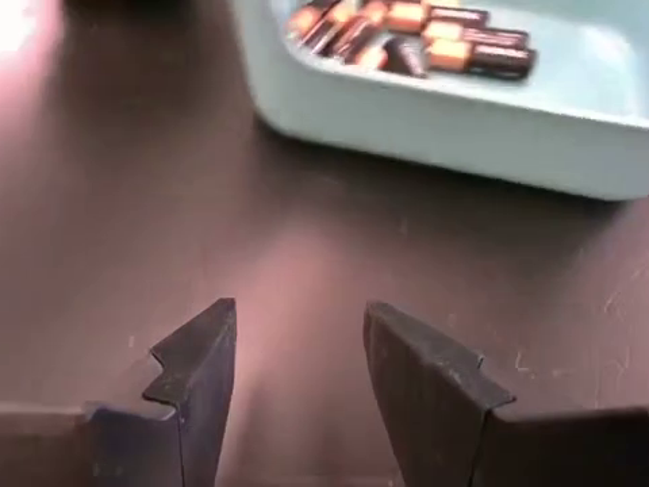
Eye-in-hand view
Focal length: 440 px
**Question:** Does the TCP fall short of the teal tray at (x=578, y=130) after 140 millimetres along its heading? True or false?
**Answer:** False.

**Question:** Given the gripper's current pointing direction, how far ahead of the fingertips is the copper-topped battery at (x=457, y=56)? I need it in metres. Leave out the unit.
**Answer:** 0.131

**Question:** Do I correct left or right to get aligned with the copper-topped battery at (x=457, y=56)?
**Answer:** right

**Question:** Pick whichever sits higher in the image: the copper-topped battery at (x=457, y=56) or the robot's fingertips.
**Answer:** The copper-topped battery at (x=457, y=56).

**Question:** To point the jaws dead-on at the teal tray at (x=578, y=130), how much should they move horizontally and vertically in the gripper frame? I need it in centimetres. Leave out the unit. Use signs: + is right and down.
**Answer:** 9.7, -4.3

